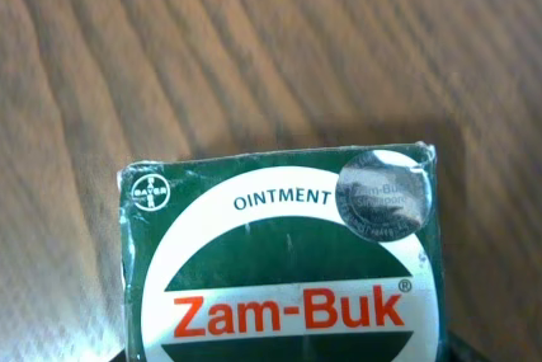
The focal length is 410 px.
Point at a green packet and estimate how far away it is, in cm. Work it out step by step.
Pixel: (284, 276)
Edges: (126, 314), (441, 294)
Span in the image = √((441 − 126)² + (314 − 294)²) = 316 px
Actual span ≈ 5.9 cm
Depth = focal length × actual span / span in the image = 410 × 5.9 / 316 = 7.7 cm
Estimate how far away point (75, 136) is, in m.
0.11
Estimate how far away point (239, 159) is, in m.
0.08
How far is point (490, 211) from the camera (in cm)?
9.9
